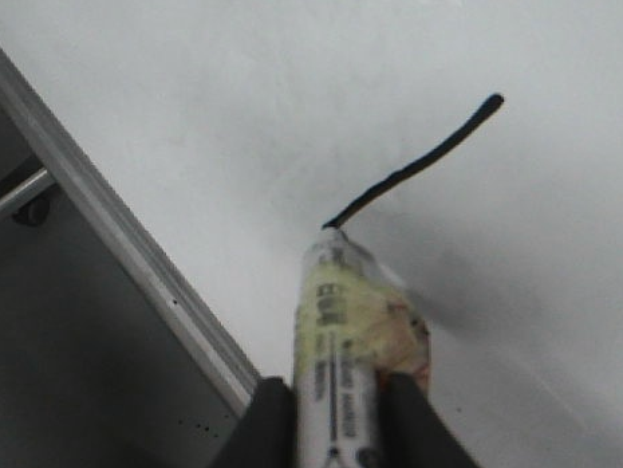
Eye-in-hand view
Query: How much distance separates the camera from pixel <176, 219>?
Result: 9.3 inches
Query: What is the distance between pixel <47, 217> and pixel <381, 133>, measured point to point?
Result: 48.4 inches
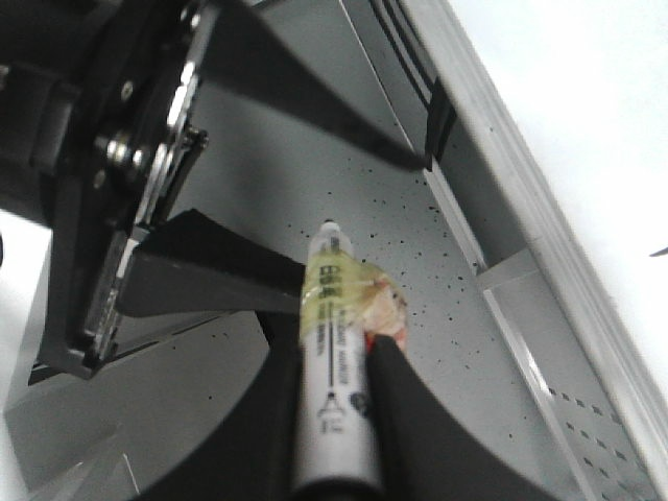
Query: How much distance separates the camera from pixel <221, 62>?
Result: 5.5 inches
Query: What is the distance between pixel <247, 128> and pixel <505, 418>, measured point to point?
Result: 32.6 inches
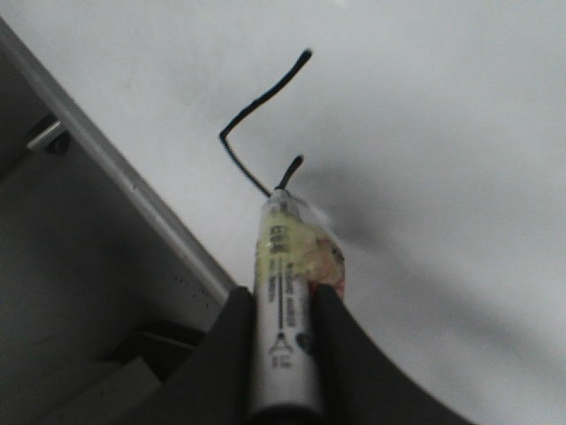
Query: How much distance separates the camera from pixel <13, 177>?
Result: 49.0 inches
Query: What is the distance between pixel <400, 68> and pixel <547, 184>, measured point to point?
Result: 2.3 inches
